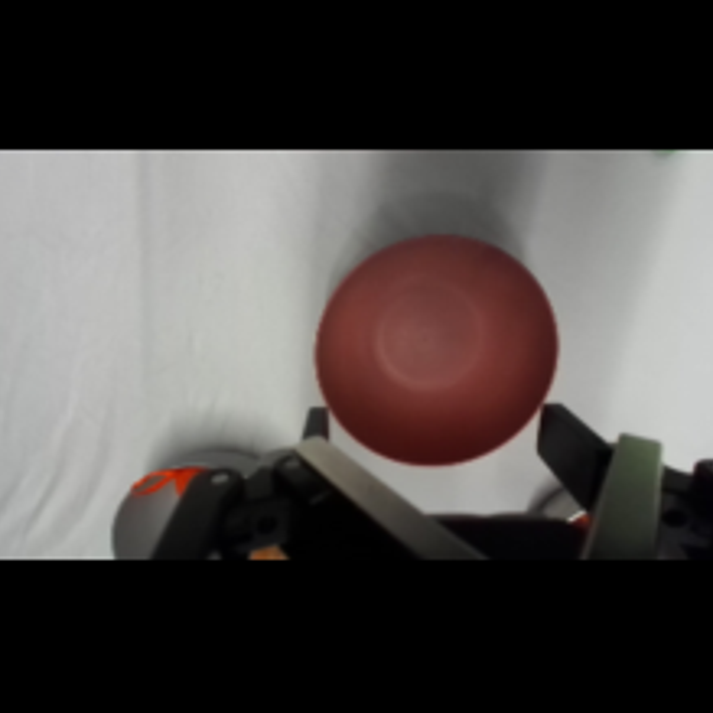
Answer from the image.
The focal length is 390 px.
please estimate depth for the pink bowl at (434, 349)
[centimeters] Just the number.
33.9

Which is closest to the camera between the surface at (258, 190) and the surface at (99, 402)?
surface at (258, 190)

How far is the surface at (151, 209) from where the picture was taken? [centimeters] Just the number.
32.8

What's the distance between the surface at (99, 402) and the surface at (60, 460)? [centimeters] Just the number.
8.3

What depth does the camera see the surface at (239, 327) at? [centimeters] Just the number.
35.0

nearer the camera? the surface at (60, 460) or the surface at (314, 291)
surface at (314, 291)

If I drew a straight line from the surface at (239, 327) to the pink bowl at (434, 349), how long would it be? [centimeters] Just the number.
17.3

